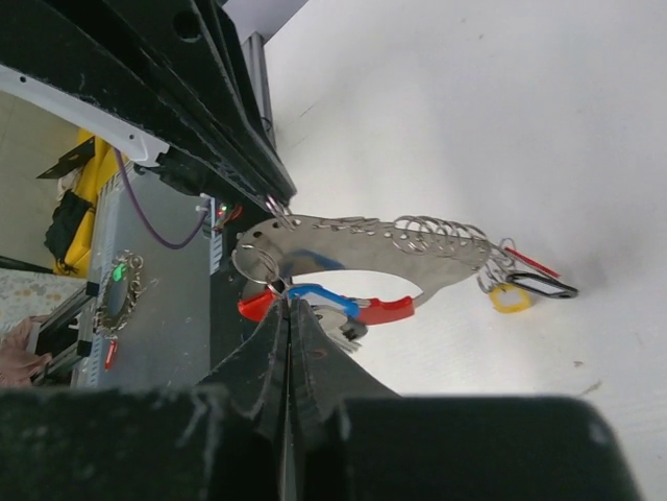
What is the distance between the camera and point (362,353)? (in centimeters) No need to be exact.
41 cm.
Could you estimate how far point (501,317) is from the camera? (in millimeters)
342 mm.
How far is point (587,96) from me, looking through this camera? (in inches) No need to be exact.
14 in.
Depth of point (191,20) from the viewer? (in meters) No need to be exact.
0.13 m.
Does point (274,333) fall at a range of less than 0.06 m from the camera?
No.
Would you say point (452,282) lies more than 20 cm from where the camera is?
Yes.
